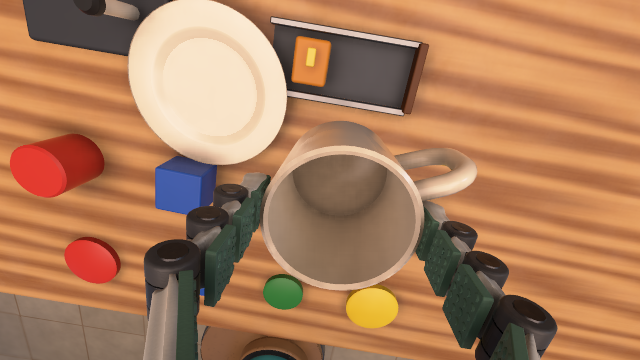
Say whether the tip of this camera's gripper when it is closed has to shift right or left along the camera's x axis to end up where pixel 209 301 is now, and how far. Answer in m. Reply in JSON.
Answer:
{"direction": "left", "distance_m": 0.047}

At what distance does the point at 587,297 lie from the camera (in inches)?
18.54

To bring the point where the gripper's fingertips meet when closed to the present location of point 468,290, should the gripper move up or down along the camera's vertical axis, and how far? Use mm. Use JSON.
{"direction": "down", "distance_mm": 18}

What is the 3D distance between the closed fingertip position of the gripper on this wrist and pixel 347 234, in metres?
0.056

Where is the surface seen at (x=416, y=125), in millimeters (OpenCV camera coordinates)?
(127, -72, 388)

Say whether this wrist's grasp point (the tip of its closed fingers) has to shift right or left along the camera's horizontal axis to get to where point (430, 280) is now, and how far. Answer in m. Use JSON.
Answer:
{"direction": "right", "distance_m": 0.038}

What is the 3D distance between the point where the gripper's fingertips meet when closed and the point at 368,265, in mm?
37

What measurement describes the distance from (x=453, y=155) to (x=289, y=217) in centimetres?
10.3

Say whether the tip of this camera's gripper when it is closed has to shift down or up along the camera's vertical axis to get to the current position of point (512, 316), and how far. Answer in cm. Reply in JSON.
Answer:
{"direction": "down", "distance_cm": 2.0}

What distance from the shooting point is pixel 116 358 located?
1.982 meters

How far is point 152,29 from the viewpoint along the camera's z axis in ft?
1.120

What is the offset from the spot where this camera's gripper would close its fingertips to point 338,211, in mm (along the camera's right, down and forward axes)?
(3, 5, 76)

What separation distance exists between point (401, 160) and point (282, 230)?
0.288ft

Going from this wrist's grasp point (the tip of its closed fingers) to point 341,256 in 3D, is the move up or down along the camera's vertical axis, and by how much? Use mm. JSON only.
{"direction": "down", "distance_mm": 27}

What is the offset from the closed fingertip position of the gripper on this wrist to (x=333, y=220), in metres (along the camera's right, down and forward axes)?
(-0.001, 0.011, 0.071)

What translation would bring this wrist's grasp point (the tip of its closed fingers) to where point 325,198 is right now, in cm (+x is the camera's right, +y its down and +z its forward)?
(-0.6, -0.5, 7.3)

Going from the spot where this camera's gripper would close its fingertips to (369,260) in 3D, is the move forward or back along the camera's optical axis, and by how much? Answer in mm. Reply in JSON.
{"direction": "forward", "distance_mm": 21}

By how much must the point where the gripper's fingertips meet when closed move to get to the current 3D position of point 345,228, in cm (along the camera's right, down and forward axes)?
(0.7, 1.5, 6.0)

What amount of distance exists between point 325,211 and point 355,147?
0.103m

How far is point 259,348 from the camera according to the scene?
2.603 ft
